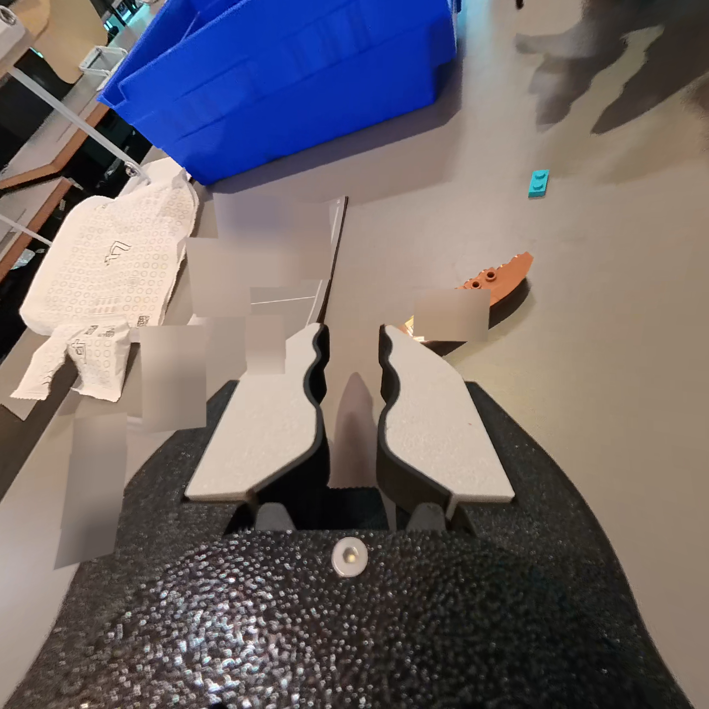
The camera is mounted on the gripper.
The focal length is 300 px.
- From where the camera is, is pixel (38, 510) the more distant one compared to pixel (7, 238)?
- no
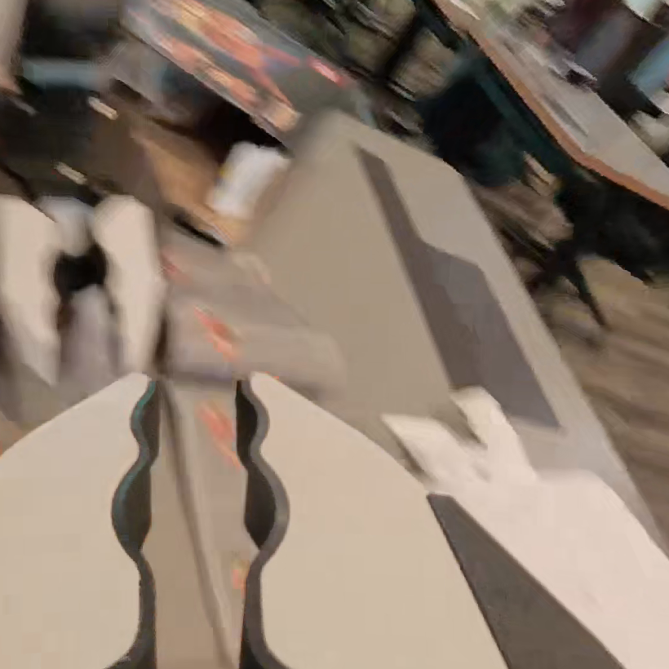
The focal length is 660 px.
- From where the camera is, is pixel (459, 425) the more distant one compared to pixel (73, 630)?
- yes
